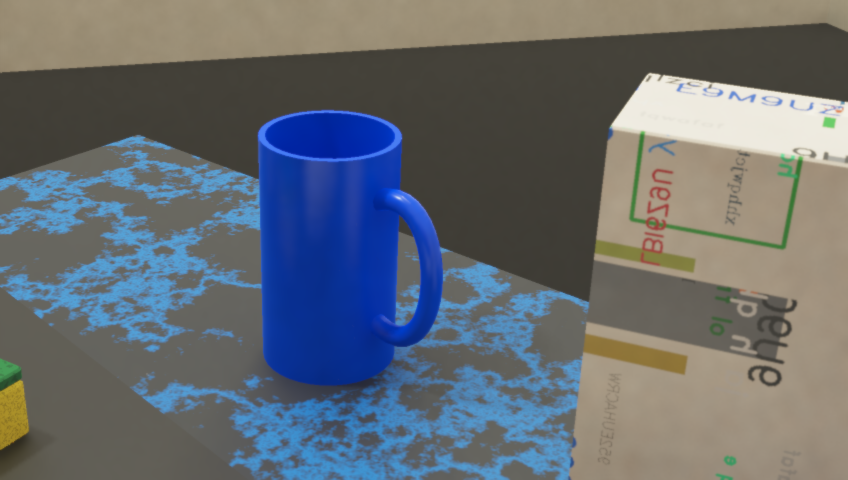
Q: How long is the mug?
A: 12.9 centimetres
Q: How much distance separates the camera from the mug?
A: 52.1 centimetres
